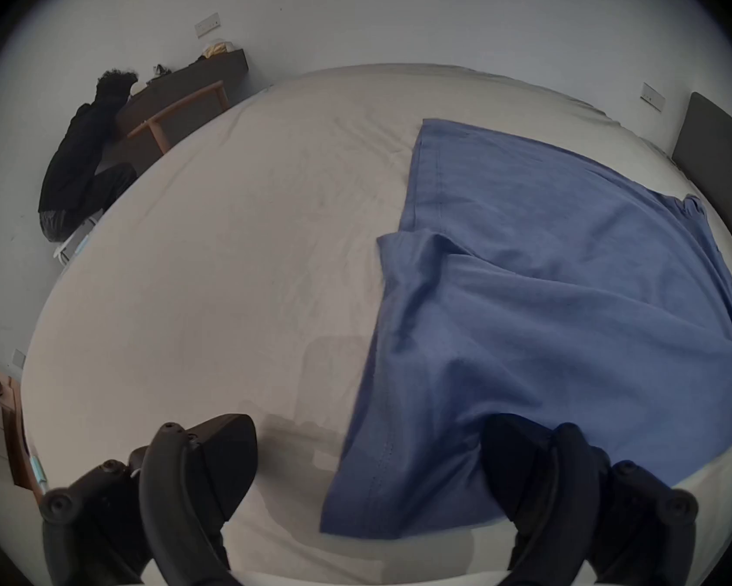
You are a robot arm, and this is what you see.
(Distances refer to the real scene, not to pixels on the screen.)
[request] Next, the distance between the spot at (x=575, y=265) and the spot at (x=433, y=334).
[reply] 11.5 cm
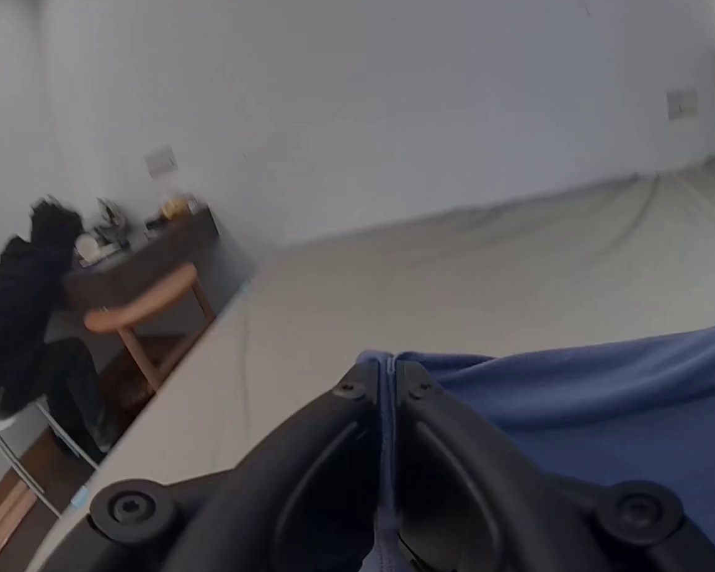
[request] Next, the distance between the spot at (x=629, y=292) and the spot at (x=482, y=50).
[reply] 88.5 cm
